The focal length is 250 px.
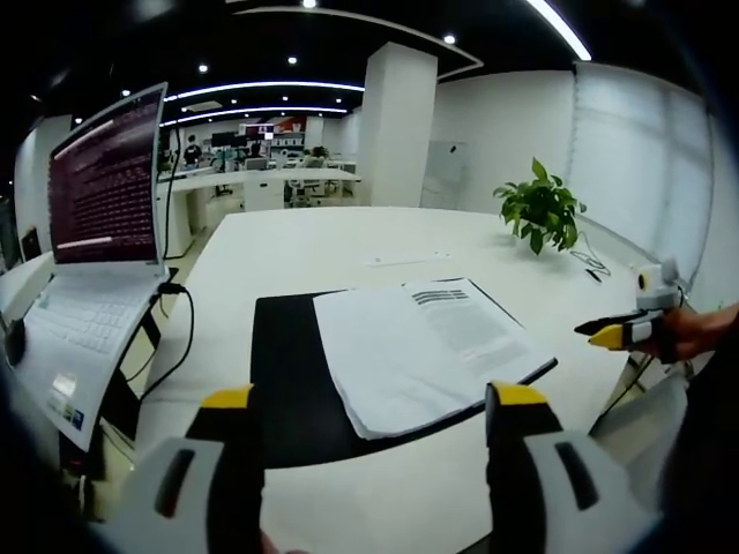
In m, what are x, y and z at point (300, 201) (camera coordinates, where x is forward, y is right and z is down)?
(4.407, -1.380, -1.464)

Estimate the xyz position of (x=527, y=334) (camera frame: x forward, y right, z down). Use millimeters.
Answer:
(395, 300, 111)

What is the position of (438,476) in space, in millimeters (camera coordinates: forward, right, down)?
(188, 70, 212)

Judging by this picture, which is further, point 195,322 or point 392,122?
point 392,122

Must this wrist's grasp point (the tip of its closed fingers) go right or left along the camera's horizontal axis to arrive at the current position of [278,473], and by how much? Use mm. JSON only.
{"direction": "left", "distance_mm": 99}

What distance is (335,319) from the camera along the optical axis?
0.408 meters

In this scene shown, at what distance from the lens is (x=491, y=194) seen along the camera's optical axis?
8.943 ft

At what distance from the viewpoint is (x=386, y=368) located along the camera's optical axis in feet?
1.056

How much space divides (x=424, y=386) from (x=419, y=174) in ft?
10.355

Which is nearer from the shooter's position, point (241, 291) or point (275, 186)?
point (241, 291)

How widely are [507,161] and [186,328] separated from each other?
3.225 metres

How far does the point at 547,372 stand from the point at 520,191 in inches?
30.39

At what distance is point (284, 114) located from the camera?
5.524 metres

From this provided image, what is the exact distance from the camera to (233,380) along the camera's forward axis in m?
0.269

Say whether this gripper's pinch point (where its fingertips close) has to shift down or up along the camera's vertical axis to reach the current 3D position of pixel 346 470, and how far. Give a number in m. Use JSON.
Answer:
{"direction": "down", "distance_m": 0.141}

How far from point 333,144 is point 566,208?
7.190 metres

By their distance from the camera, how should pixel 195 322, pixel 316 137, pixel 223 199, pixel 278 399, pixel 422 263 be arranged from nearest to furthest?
1. pixel 278 399
2. pixel 195 322
3. pixel 422 263
4. pixel 223 199
5. pixel 316 137

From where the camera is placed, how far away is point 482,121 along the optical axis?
2.582 meters

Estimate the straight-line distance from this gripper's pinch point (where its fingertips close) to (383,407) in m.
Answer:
0.178

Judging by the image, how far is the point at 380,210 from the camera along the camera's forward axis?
1.123 metres

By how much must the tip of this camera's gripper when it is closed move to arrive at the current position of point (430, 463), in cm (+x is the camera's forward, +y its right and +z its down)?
(8.7, 5.9, 14.4)

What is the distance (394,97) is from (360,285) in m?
2.820

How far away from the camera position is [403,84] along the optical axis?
2252mm

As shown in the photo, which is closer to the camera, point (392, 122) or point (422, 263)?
point (422, 263)

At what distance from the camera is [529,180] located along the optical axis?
2.178 m

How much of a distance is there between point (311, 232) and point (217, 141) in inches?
207.54

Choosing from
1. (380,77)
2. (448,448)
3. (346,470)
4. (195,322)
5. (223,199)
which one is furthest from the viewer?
(223,199)
